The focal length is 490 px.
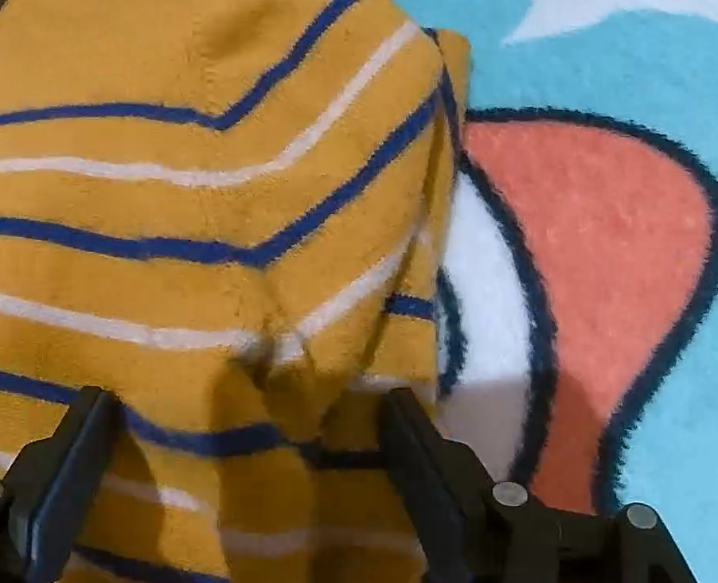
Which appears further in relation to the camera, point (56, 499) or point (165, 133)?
point (165, 133)

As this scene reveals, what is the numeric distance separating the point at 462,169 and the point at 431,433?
93 mm

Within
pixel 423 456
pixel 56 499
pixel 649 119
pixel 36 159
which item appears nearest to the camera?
pixel 56 499

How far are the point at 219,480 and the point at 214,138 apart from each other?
0.276 feet

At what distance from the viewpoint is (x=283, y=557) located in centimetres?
10.1

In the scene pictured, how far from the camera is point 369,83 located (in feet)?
0.42

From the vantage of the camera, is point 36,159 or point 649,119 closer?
point 36,159

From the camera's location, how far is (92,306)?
0.11 meters

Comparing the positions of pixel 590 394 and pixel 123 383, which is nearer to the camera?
pixel 123 383

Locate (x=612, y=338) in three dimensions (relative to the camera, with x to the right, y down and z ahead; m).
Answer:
(0.077, 0.015, 0.133)

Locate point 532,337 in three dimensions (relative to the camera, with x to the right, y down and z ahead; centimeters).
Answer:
(5.2, 1.4, 13.8)

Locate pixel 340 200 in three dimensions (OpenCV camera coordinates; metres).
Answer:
(-0.004, -0.022, 0.119)

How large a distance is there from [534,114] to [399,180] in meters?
0.07

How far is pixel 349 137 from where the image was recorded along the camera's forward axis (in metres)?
0.12

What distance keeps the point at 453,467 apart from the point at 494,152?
0.362ft

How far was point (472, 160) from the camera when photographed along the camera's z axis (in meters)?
0.16

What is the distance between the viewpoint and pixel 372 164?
0.12m

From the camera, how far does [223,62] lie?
124mm

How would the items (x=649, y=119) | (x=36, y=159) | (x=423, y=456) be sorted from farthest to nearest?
(x=649, y=119)
(x=36, y=159)
(x=423, y=456)

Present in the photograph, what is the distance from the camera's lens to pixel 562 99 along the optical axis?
163mm

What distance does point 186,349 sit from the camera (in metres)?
0.10

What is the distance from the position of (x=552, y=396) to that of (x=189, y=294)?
0.10 meters

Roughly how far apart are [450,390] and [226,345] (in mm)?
66
